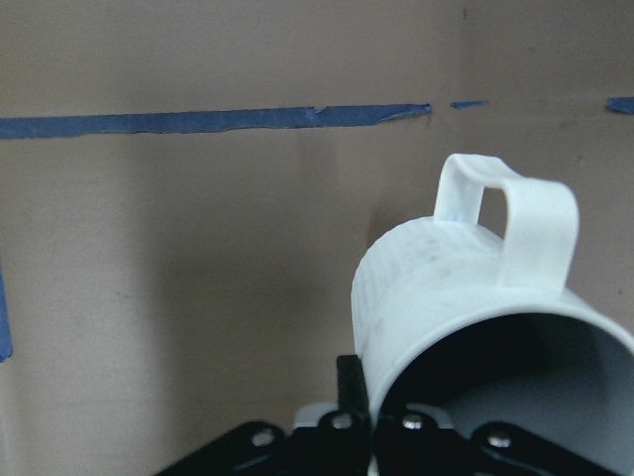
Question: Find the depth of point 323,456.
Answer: About 10.3 centimeters from the camera.

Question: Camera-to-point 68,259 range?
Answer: I'd estimate 23.4 centimeters.

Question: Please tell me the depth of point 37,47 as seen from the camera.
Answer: That's 22.0 centimeters.

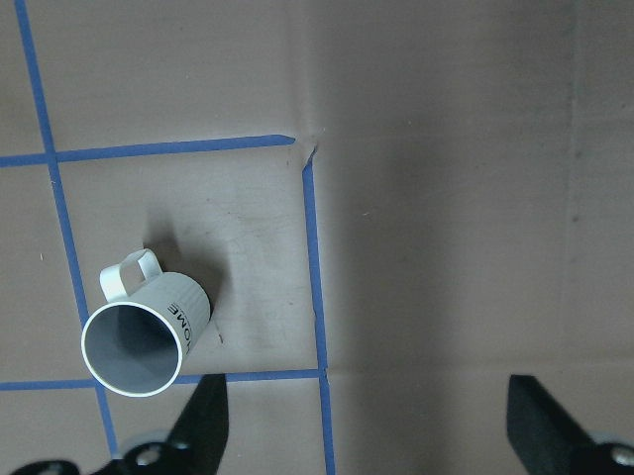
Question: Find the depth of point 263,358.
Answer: About 47.6 centimeters from the camera.

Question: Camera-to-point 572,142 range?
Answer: I'd estimate 41.1 centimeters.

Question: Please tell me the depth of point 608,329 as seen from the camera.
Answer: That's 45.3 centimeters.

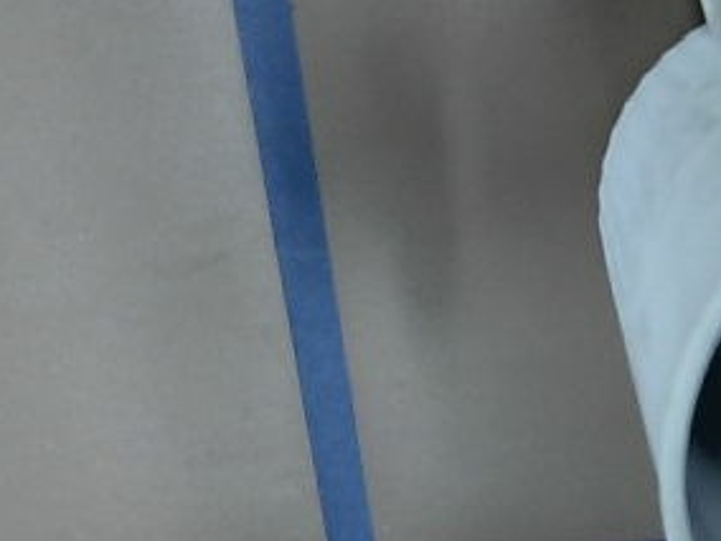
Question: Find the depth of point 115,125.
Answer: About 21.2 centimeters from the camera.

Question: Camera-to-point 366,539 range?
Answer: I'd estimate 24.1 centimeters.

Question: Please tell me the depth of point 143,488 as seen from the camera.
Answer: That's 23.9 centimeters.

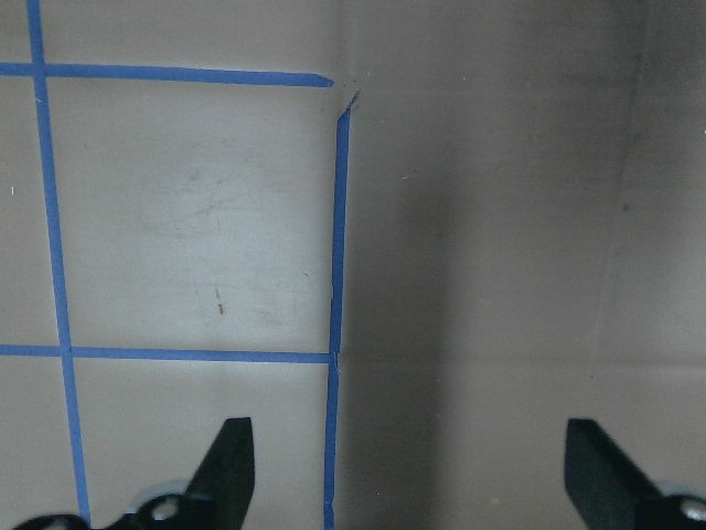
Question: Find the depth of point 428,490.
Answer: About 50.1 centimeters from the camera.

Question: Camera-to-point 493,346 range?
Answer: I'd estimate 46.7 centimeters.

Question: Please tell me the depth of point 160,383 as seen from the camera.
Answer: That's 46.7 centimeters.

